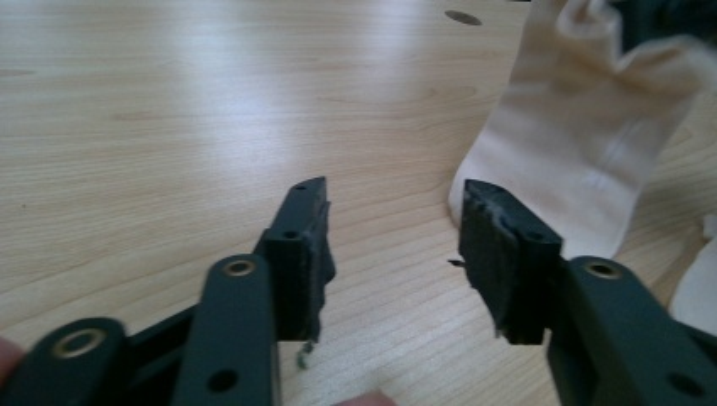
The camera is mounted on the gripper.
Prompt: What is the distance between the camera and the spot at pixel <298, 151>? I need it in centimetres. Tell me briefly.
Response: Relative to the camera, the spot at pixel <298, 151> sits at a depth of 19.7cm.

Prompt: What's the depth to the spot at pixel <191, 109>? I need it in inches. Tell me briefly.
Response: The z-distance from the camera to the spot at pixel <191, 109> is 8.1in.

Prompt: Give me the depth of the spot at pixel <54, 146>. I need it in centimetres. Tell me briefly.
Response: The spot at pixel <54, 146> is at a depth of 16.4cm.

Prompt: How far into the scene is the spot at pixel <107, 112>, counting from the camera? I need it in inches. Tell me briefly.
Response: The estimated depth of the spot at pixel <107, 112> from the camera is 7.4in.

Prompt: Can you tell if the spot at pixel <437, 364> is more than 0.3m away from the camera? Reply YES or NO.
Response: NO

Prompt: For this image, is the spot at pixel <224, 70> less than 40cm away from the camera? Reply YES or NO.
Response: YES

